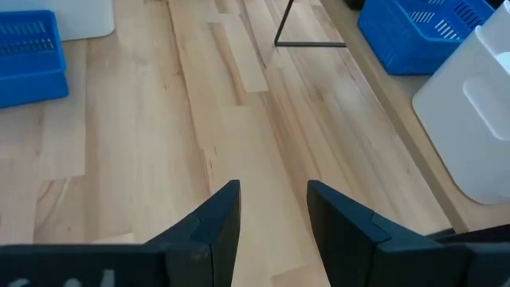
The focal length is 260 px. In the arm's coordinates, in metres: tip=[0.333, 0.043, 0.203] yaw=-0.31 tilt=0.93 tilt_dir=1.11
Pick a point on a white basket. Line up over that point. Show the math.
White basket: at (460, 102)
Where the gripper would land: (224, 264)
Offset right in the image ≈ 0.164 m
Offset up in the image ≈ 0.099 m
Image right, in the arm's axes = (cos(yaw), sin(yaw)) = (cos(-0.31), sin(-0.31)) = (0.952, -0.305)
Image up, in the arm's axes = (-sin(yaw), cos(yaw)) = (0.305, 0.952)
Move = offset right × image right + offset up × image up = 0.164 × (0.952, -0.305) + 0.099 × (0.305, 0.952) = (0.186, 0.044) m
New position = tip + move = (0.333, 0.043) + (0.186, 0.044) = (0.519, 0.087) m
Length of the move = √(0.186² + 0.044²) = 0.191 m
Already lined up (within 0.02 m)? 0.191 ≥ 0.02, so no
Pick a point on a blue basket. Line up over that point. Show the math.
Blue basket: at (415, 30)
Where the gripper would land: (224, 264)
Offset right in the image ≈ 0.147 m
Offset up in the image ≈ 0.178 m
Image right, in the arm's axes = (cos(yaw), sin(yaw)) = (cos(-0.31), sin(-0.31)) = (0.952, -0.305)
Image up, in the arm's axes = (-sin(yaw), cos(yaw)) = (0.305, 0.952)
Move = offset right × image right + offset up × image up = 0.147 × (0.952, -0.305) + 0.178 × (0.305, 0.952) = (0.194, 0.125) m
New position = tip + move = (0.333, 0.043) + (0.194, 0.125) = (0.527, 0.168) m
Length of the move = √(0.194² + 0.125²) = 0.231 m
Already lined up (within 0.02 m)? 0.231 ≥ 0.02, so no
